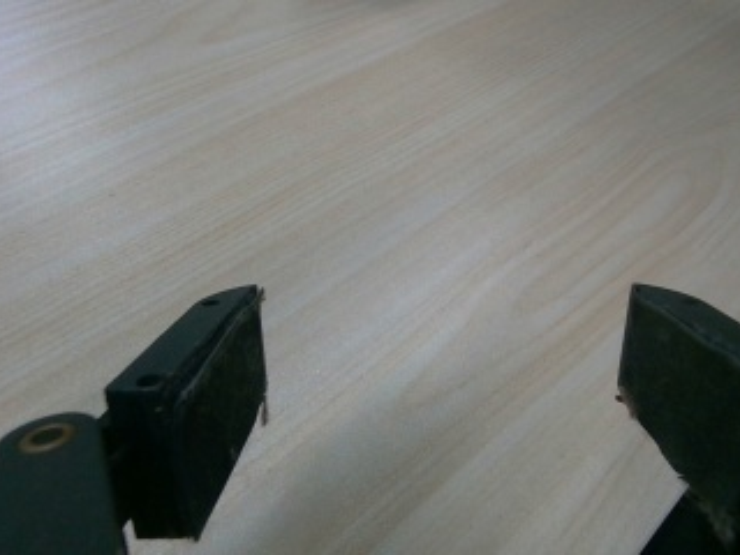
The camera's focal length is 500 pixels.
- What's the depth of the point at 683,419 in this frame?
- 7.5 cm.
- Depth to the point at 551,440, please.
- 13.7 cm.
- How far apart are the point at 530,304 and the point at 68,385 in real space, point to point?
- 13.6 cm.
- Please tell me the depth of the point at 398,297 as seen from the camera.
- 15.9 cm.
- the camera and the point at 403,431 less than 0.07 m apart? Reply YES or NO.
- NO.
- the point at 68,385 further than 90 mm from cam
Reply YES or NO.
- YES.
